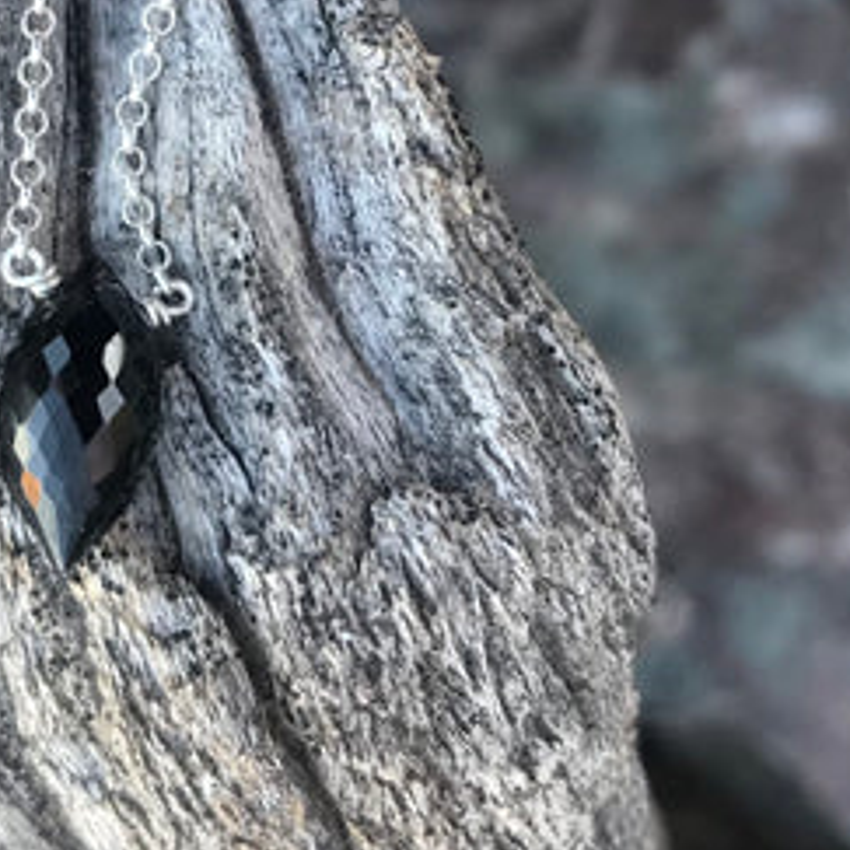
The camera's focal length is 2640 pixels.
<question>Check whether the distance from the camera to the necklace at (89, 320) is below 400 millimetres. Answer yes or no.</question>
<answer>Yes</answer>
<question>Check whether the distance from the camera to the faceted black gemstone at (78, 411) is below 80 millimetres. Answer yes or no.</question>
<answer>No</answer>
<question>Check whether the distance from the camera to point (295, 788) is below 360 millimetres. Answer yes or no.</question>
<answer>Yes</answer>
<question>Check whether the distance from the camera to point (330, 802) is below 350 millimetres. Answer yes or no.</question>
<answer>Yes</answer>
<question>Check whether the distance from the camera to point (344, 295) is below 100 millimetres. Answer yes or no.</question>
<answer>No</answer>
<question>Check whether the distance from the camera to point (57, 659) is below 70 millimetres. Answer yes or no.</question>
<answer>No</answer>
